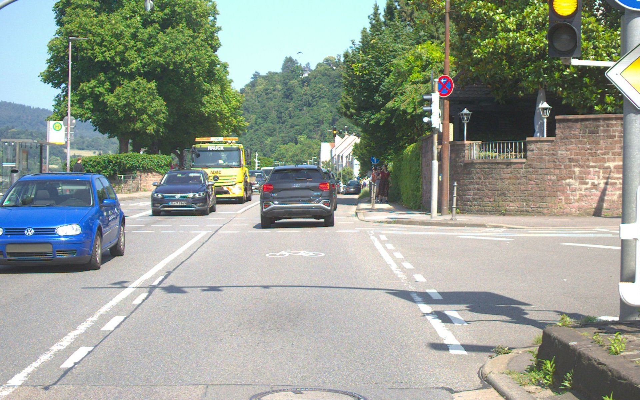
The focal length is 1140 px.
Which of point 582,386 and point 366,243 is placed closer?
point 582,386

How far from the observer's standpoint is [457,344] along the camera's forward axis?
9800mm

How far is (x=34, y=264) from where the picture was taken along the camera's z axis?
16884 mm

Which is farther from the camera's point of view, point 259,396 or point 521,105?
point 521,105

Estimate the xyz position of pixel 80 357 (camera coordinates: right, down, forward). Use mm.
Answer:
(-1882, 1269, 9042)

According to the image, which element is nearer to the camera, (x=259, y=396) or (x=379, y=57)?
(x=259, y=396)

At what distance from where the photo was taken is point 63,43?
7960cm

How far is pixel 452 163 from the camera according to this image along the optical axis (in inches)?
1309

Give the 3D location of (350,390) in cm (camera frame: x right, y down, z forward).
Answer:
(23, 134, 792)

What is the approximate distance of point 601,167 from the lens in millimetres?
28091

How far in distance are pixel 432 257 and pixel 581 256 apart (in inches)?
93.7

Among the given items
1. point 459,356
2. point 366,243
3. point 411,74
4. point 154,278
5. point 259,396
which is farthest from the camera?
point 411,74

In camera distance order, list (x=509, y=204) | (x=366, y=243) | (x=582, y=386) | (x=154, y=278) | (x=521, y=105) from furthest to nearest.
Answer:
1. (x=521, y=105)
2. (x=509, y=204)
3. (x=366, y=243)
4. (x=154, y=278)
5. (x=582, y=386)

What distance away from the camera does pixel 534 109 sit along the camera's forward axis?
3838 cm

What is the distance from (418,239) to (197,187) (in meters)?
16.3

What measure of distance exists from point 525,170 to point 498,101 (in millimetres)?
6962

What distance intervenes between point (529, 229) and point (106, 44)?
193 feet

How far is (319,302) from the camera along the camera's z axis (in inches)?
493

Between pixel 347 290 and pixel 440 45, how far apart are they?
111ft

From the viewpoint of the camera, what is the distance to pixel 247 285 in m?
14.3

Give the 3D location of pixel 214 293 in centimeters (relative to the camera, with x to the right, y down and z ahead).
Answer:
(-122, 115, 1353)

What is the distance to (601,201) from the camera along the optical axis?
28163 millimetres

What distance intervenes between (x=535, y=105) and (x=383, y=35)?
1289 cm
